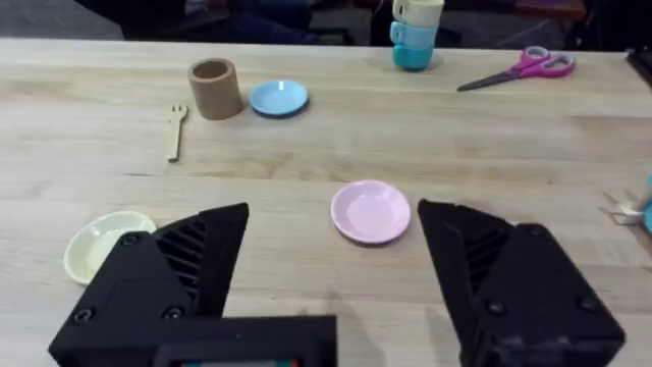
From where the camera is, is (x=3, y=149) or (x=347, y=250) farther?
(x=3, y=149)

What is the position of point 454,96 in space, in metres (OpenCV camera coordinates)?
(0.175, -0.115, 0.525)

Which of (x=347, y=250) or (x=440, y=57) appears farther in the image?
(x=440, y=57)

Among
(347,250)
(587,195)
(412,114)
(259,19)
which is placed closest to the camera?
(347,250)

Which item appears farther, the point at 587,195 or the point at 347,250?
the point at 587,195

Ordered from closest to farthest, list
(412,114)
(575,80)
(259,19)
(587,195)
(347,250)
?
1. (347,250)
2. (587,195)
3. (412,114)
4. (575,80)
5. (259,19)

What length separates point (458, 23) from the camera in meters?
2.159

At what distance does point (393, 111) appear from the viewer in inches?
19.72

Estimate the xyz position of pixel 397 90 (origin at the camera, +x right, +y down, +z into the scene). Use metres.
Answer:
(0.097, -0.127, 0.536)

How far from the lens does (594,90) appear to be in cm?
53.4

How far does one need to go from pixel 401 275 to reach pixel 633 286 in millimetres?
200

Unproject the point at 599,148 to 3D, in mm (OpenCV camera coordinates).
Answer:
(324, -36, 448)

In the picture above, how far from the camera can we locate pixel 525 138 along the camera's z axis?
1.516 feet

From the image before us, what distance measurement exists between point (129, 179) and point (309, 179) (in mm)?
200

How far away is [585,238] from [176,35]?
1.252 m

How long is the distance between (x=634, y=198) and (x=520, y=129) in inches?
5.50

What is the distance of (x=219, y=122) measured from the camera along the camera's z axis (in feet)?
1.589

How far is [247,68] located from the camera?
57.8 centimetres

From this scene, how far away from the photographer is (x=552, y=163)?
430 millimetres

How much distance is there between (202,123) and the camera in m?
0.485

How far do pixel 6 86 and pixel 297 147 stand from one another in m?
0.460

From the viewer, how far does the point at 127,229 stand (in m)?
0.362

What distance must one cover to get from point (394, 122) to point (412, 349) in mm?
282
